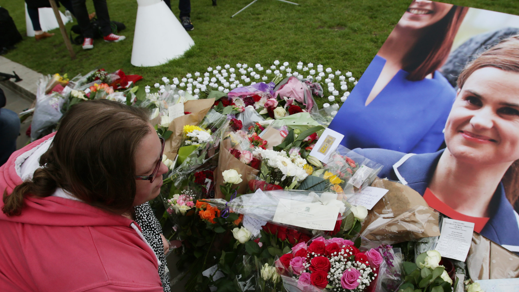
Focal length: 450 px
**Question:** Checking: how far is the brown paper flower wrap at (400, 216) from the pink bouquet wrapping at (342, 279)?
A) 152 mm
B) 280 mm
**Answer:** B) 280 mm

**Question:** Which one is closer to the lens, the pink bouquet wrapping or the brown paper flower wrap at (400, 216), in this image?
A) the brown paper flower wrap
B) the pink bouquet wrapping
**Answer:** B) the pink bouquet wrapping

